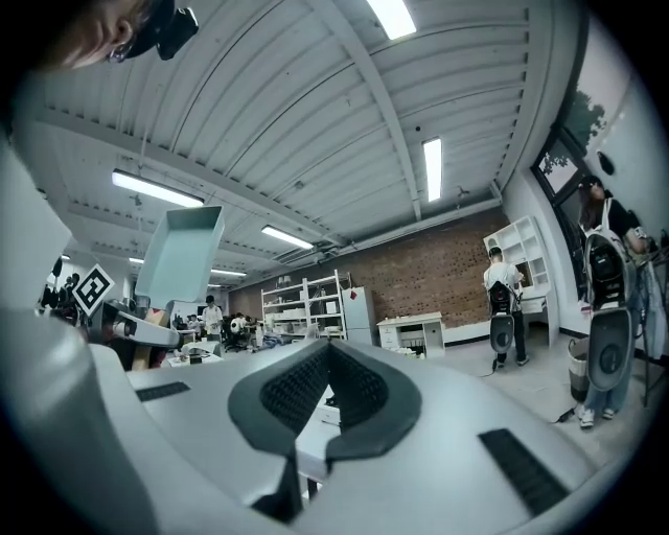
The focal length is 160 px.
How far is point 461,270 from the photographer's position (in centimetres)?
277.4

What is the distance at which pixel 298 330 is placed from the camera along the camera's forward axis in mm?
4150

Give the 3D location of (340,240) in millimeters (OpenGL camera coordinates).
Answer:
(242, 609, -4074)

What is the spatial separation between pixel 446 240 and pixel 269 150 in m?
3.681

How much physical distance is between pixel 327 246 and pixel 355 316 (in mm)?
2032

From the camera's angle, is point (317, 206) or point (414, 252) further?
point (414, 252)

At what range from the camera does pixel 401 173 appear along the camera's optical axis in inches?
83.64

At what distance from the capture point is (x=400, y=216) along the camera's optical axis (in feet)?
11.198

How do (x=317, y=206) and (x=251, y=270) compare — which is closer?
(x=317, y=206)

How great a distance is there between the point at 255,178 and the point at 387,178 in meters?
1.956

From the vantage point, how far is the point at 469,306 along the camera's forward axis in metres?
2.578

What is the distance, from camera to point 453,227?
2953mm

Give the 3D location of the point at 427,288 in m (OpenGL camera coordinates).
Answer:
(2.103, -0.543, -3.127)

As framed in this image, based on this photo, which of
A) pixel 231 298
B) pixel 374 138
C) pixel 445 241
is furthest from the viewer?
pixel 231 298

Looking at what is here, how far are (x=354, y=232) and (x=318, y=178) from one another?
206.6 cm

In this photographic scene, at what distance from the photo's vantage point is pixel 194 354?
1559 millimetres

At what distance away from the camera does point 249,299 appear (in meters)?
6.372
